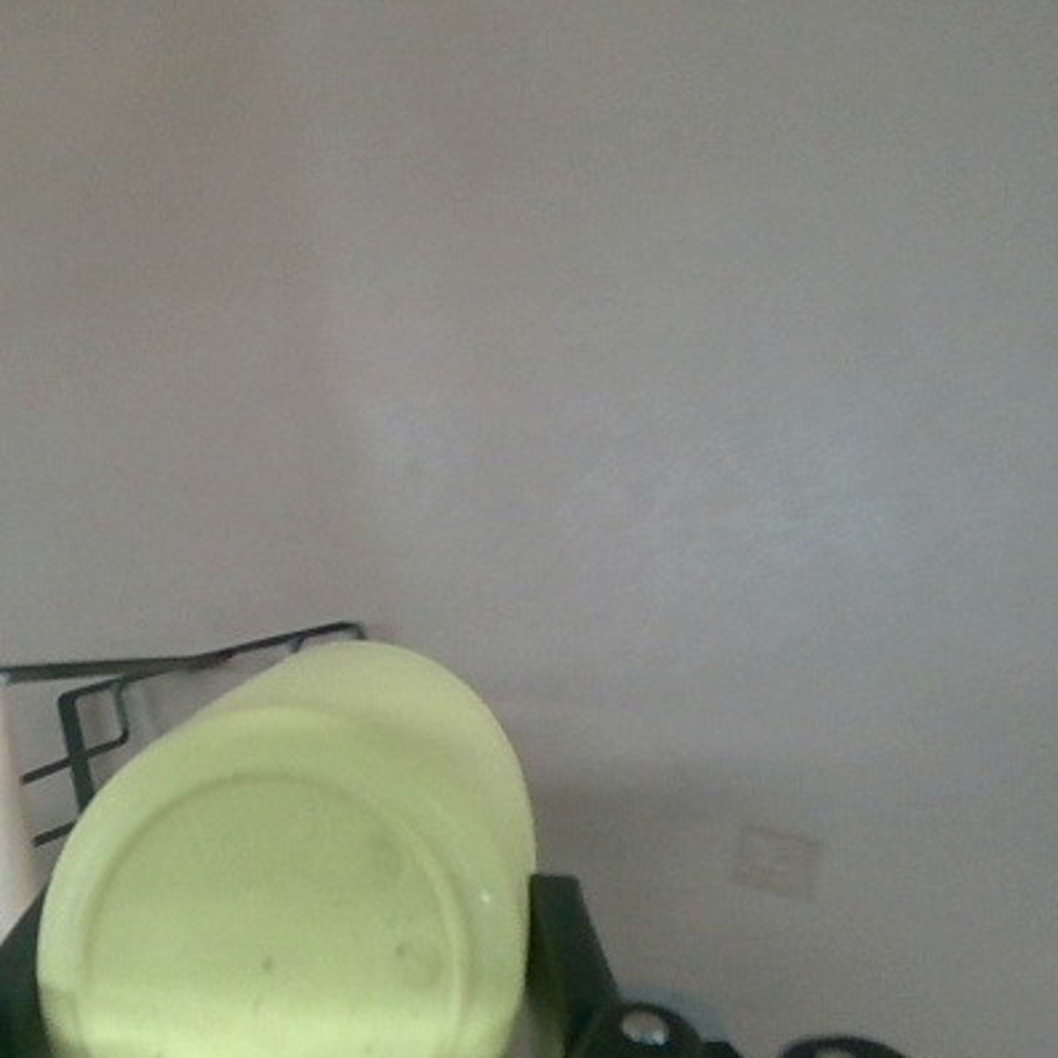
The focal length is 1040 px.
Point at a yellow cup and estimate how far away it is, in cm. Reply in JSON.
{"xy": [286, 920], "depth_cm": 12.4}
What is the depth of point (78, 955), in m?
0.125
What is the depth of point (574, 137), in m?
0.411
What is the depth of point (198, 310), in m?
0.437
